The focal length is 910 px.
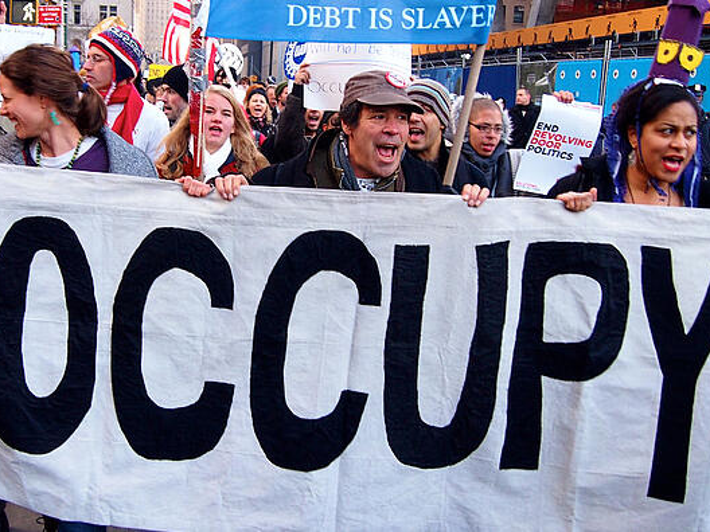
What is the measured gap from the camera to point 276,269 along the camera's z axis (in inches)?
117

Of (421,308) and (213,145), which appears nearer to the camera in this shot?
(421,308)

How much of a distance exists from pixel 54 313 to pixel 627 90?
226cm

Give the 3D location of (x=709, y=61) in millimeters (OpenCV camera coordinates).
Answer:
(6610, -3826, 17008)

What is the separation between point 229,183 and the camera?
2951 mm

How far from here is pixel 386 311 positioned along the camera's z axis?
9.67ft

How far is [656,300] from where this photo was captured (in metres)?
2.97

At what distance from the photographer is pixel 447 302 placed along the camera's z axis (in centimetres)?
294

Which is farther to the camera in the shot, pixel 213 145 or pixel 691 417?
pixel 213 145

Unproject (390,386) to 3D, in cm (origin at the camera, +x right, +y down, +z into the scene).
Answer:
(11, 39, 292)

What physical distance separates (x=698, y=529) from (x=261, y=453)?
142 cm

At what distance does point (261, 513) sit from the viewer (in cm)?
292

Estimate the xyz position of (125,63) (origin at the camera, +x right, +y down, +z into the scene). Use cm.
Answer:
(-142, -126, 563)

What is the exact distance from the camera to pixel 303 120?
5.51 metres

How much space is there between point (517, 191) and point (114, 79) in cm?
264

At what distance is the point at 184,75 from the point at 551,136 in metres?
2.88

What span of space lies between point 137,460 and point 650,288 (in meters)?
1.76

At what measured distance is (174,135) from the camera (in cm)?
491

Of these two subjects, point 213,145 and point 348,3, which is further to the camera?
point 213,145

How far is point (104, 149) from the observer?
3.39 m

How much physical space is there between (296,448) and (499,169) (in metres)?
2.90
